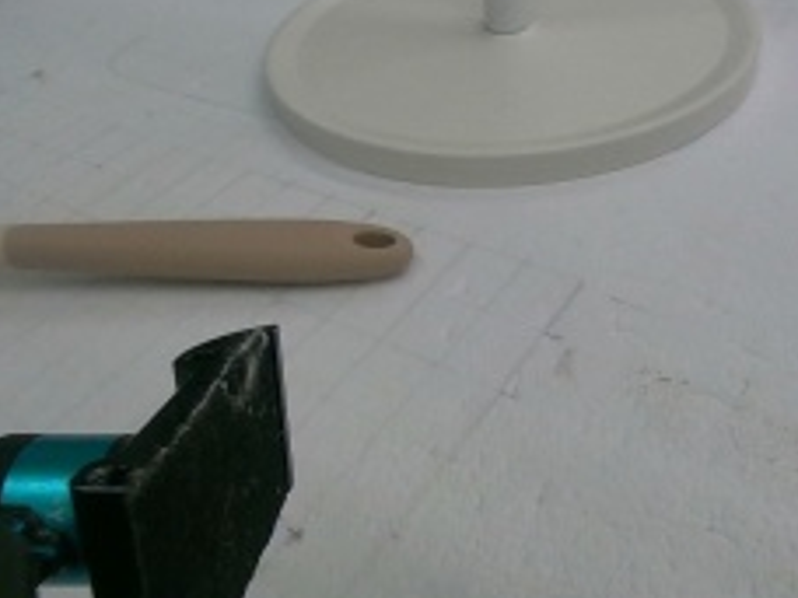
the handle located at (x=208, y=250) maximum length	13 cm
